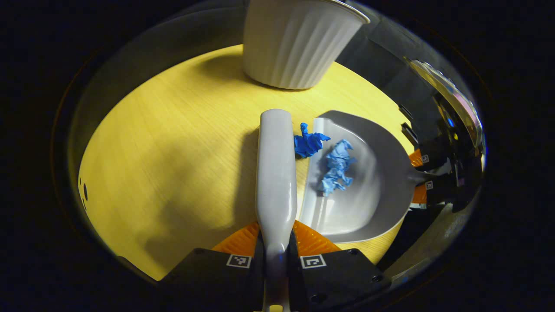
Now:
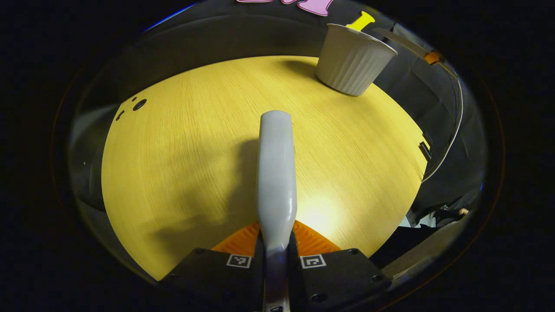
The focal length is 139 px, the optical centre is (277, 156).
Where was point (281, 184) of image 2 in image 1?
moved
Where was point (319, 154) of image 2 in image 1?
hidden
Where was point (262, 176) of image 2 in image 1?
moved
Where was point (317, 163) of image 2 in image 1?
hidden
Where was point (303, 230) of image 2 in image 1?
on the gripper
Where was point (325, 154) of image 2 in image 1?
hidden
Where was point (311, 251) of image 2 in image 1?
on the gripper
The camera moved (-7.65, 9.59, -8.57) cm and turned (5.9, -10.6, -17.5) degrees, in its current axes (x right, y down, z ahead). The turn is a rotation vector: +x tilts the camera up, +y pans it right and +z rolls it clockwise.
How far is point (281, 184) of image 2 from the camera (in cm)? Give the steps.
Match in image 1: it moved, so can't triangulate
Estimated depth ≈ 10.9 cm
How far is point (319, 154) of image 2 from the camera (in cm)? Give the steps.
Match in image 1: hidden, so can't triangulate
Estimated depth ≈ 21.3 cm
